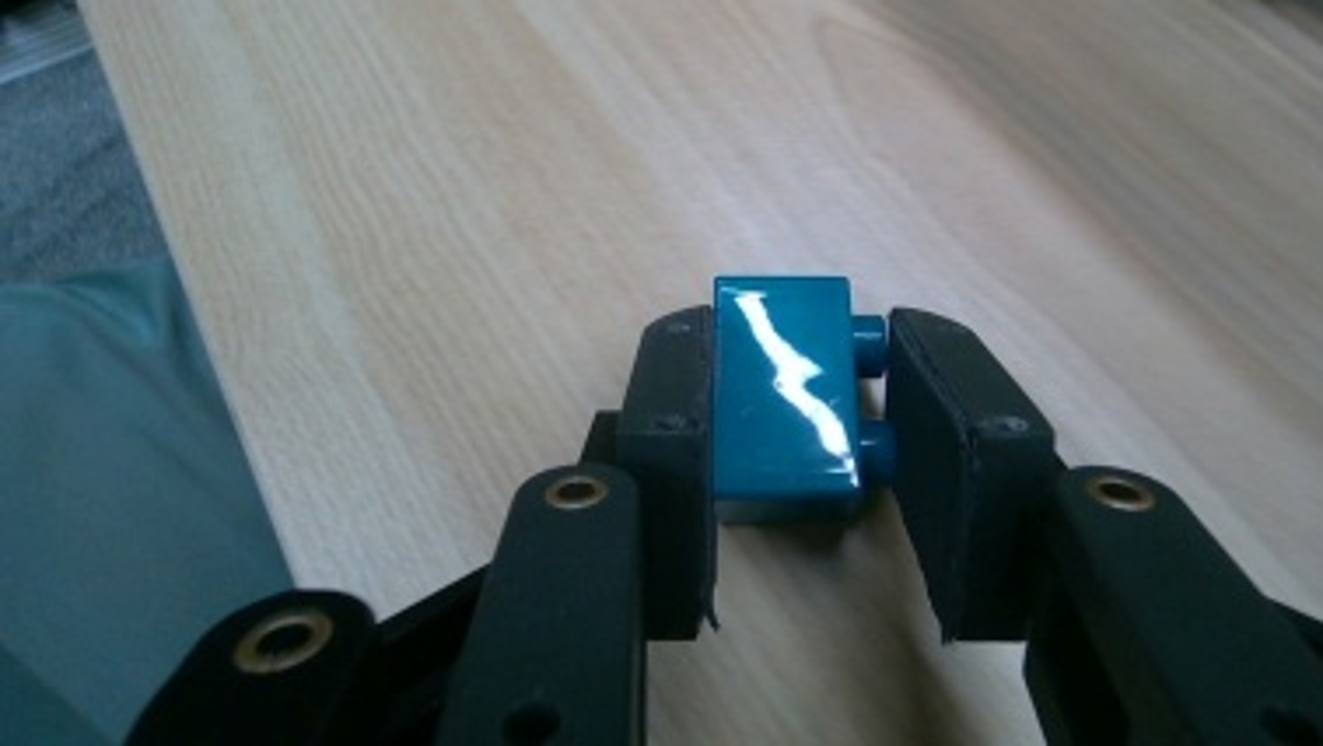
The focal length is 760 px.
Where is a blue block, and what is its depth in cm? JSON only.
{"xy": [785, 436], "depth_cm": 8.4}
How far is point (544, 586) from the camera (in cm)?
5.6
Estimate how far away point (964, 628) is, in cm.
7.3
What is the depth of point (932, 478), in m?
0.08
